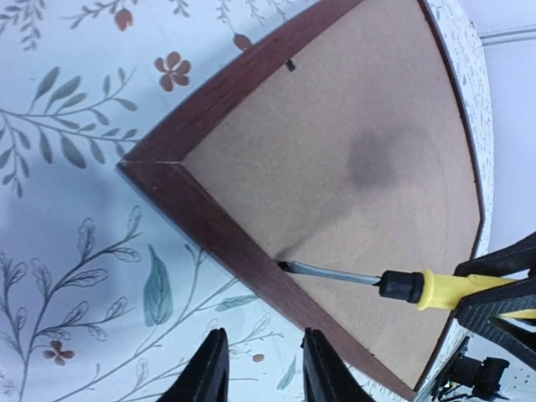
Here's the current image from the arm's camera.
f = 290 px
Operator: Is the gripper currently to the right of the screwdriver @ (427, 289), so that it must move left?
A) Yes
B) No
Robot: B
Operator: how much up/down does the arm need to go, in the gripper frame, to face the screwdriver @ (427, 289) straight on
Measure in centimeters.
Robot: up by 0.6 cm
Operator: How much more must the gripper move forward for its fingers to be level with the screwdriver @ (427, 289) in centimeters?
Robot: 1.6 cm
